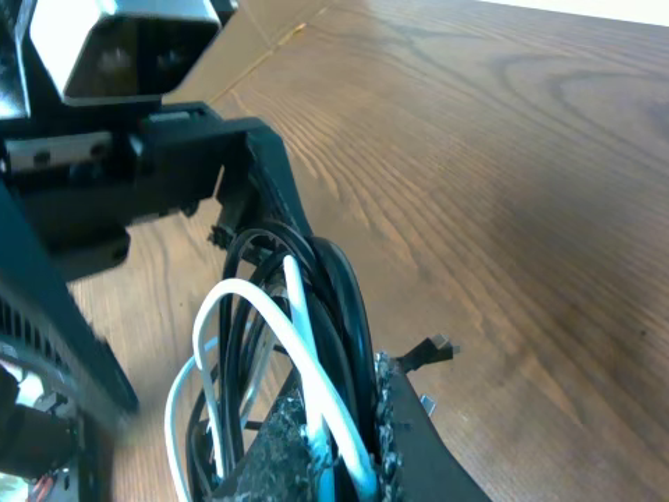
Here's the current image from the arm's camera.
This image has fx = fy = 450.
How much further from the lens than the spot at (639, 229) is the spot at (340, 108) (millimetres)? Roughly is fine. 318mm.
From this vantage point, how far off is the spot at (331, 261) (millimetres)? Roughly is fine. 99mm.
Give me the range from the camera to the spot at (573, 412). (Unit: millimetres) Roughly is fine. 294mm.
